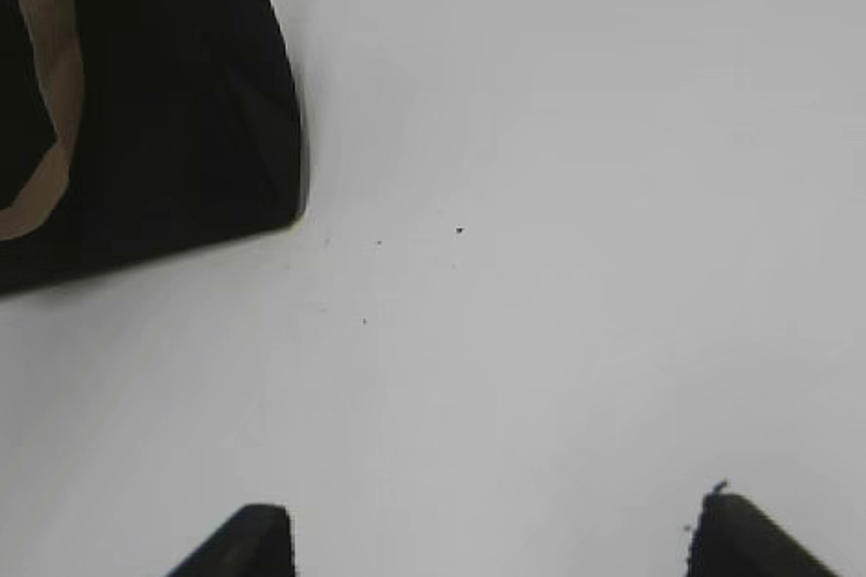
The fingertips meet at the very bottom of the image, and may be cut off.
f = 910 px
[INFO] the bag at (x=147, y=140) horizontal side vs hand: Left.
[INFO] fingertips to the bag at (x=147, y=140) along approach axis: 36 cm.
